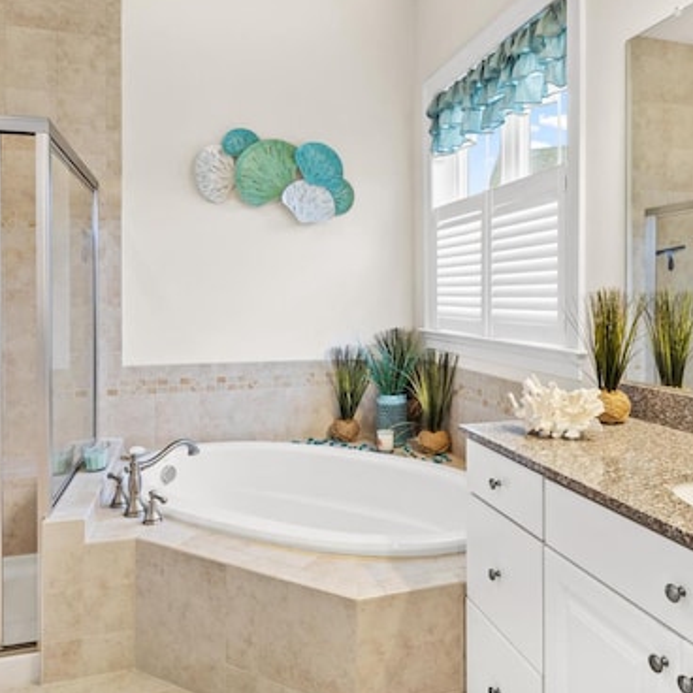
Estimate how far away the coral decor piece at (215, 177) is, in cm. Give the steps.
Opposite edges: (213, 144), (213, 203)
True size: about 29.5 cm
Size in the image = 203 - 144 = 59 px
Focal length: about 600 px
Depth = focal length * true size / size in the image = 600 * 29.5 / 59 = 300.0 cm
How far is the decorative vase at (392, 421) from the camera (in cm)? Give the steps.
Opposite edges: (394, 394), (394, 446)
True size: about 26.3 cm
Size in the image = 446 - 394 = 52 px
Depth = focal length * true size / size in the image = 600 * 26.3 / 52 = 303.5 cm
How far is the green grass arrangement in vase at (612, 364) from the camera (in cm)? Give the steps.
Opposite edges: (614, 287), (614, 425)
True size: about 38.8 cm
Size in the image = 425 - 287 = 138 px
Depth = focal length * true size / size in the image = 600 * 38.8 / 138 = 168.7 cm
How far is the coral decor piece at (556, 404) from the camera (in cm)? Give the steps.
Opposite edges: (508, 394), (603, 412)
True size: about 23.9 cm
Size in the image = sqrt((603 - 508)^2 + (412 - 394)^2) = 97 px
Depth = focal length * true size / size in the image = 600 * 23.9 / 97 = 147.8 cm
